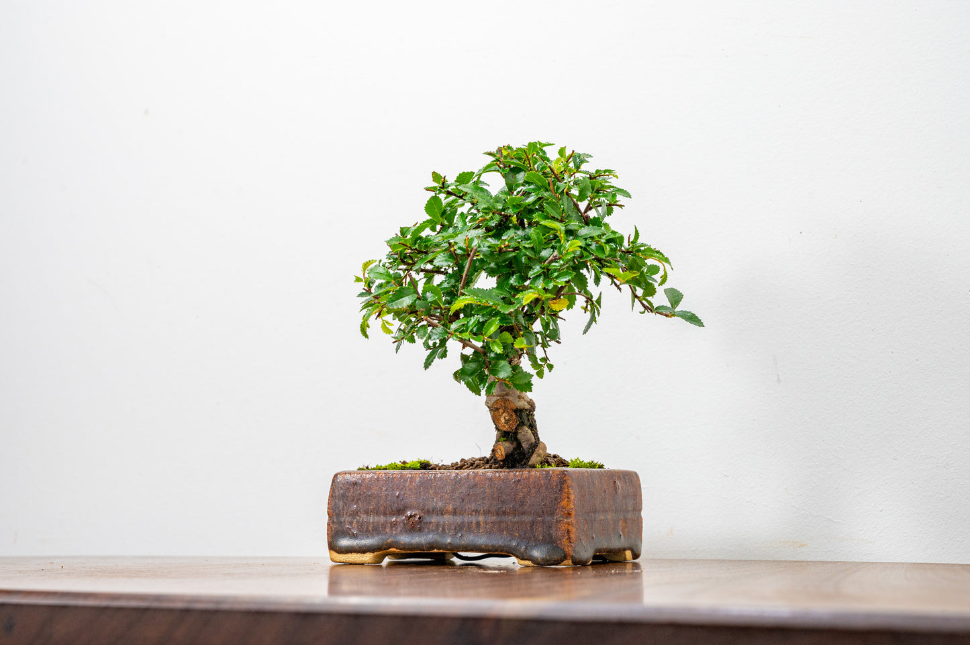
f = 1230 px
At what distance from the camera does the rectangular bonsai pot at pixel [487, 515] appear?
567 millimeters

For this image, is the tree trunk at pixel [514, 428] less than 300 millimeters away from the camera?
No

The green foliage at pixel [515, 258]: more than 260 millimeters from the lens or not?
Yes

Find the difference in distance from the camera, the spot at [263, 124] versus the spot at [854, 440].
163 millimeters

What's the distance between the green foliage at pixel [515, 258] and the rectangular bonsai pot at pixel [487, 515]?
123 millimeters

Depth to the spot at [666, 121], please.
720 millimeters

What's the z-distance of the spot at [547, 39] from the camera?
752 millimeters

